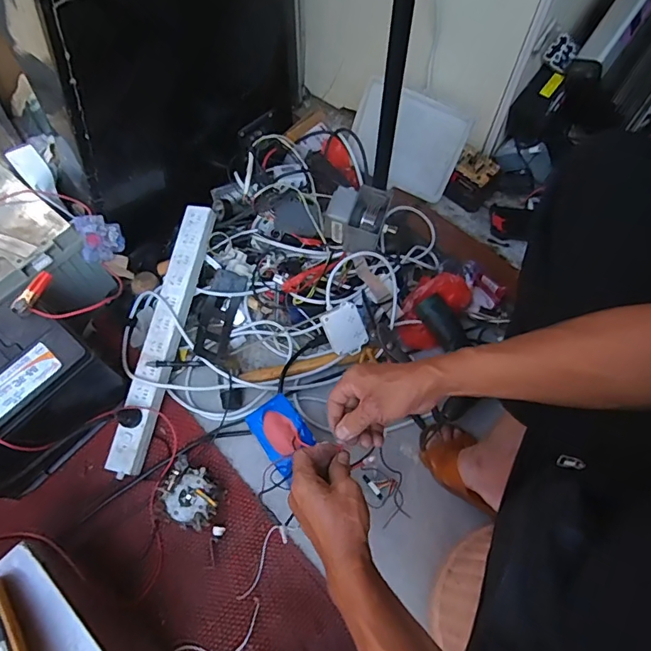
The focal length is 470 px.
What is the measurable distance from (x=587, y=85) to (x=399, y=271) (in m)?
0.48

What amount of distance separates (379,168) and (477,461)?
52.0 centimetres

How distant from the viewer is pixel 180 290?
847 millimetres

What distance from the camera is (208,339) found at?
0.86 m

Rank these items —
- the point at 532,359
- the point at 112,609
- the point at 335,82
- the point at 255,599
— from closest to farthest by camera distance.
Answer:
the point at 532,359
the point at 112,609
the point at 255,599
the point at 335,82

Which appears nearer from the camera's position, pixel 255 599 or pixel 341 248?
pixel 255 599

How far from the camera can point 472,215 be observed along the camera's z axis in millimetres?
1002

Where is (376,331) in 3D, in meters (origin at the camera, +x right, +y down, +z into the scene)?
(0.091, 0.011, 0.852)

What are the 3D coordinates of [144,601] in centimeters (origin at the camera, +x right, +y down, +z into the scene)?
(-27.0, 41.0, 70.5)

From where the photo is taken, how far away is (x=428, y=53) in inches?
36.87

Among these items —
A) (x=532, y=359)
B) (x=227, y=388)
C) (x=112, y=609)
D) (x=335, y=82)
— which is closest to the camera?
(x=532, y=359)

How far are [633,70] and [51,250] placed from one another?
1081 millimetres

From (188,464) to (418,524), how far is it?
392 mm

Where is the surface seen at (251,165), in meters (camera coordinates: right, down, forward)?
(-0.146, -0.316, 0.935)

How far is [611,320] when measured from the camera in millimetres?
420

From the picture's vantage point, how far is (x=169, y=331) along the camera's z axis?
0.83m

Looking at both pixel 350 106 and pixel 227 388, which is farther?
pixel 350 106

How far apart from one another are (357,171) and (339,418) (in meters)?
0.58

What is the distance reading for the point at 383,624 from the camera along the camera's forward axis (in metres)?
0.40

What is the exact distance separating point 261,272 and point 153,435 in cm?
34.9

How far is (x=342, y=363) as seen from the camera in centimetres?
85.7

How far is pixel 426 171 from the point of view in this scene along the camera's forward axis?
0.97 metres

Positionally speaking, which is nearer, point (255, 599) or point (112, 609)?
point (112, 609)
